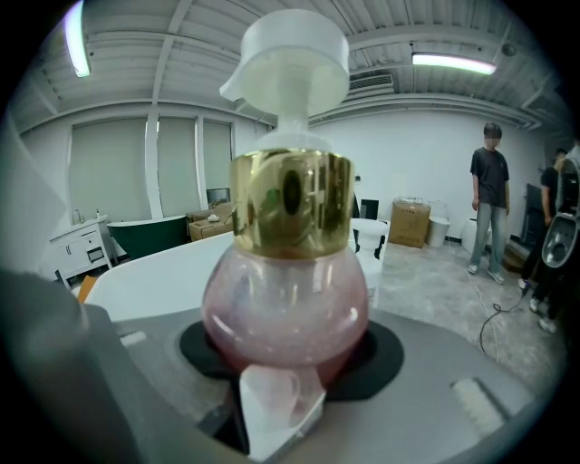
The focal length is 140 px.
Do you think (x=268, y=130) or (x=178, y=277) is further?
(x=268, y=130)

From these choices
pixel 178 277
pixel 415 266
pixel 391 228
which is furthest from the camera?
pixel 391 228

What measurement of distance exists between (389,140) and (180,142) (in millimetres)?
4229

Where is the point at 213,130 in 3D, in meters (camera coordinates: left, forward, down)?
(1.781, 2.467, -2.342)

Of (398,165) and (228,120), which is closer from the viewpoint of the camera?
(398,165)

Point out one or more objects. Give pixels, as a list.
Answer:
- bottle (285, 289)

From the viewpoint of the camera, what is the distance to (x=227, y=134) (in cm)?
273.6

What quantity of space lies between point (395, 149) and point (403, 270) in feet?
7.926

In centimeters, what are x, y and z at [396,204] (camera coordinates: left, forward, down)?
(-163.5, 179.4, -42.6)

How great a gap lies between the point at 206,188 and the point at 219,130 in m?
1.447

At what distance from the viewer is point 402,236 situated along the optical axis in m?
1.810

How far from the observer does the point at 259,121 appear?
3149mm

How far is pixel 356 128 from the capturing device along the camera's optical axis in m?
2.433

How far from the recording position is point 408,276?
1.101 metres

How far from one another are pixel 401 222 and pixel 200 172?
3769mm

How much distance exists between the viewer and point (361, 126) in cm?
236.1

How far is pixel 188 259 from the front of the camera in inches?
22.48

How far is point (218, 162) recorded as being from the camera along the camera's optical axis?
9.077 ft
